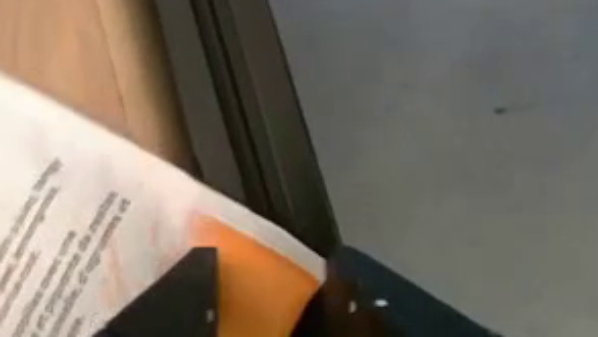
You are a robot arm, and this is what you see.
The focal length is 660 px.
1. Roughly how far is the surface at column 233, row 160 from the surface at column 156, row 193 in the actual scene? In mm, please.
14
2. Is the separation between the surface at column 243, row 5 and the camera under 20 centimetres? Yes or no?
Yes
